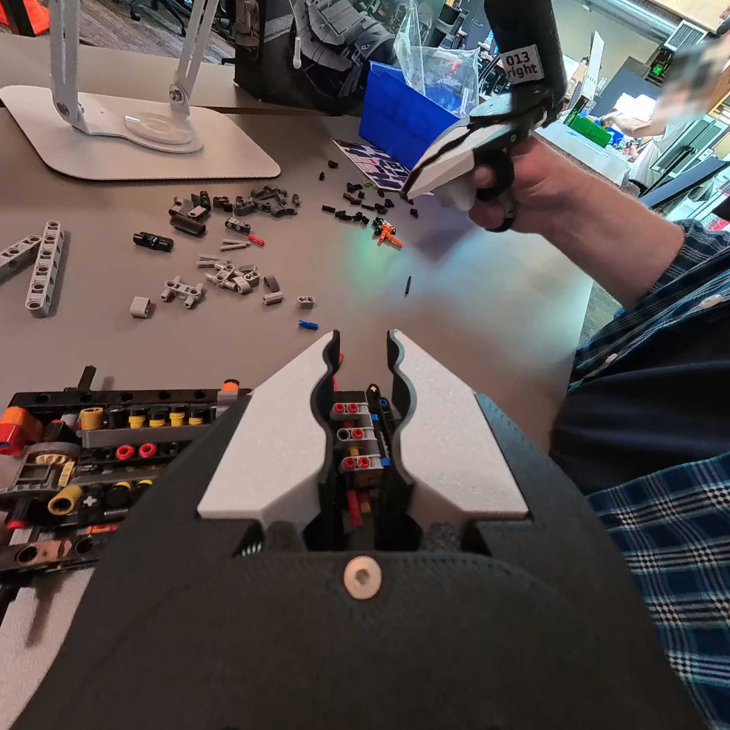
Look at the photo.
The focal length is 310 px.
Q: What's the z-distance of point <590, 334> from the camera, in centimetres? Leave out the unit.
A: 47.0
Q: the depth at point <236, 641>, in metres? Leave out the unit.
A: 0.043
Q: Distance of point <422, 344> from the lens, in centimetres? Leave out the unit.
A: 29.0
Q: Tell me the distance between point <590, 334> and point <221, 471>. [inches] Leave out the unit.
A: 21.9
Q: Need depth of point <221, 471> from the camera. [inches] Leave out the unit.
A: 2.8
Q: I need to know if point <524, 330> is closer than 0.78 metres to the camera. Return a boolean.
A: True
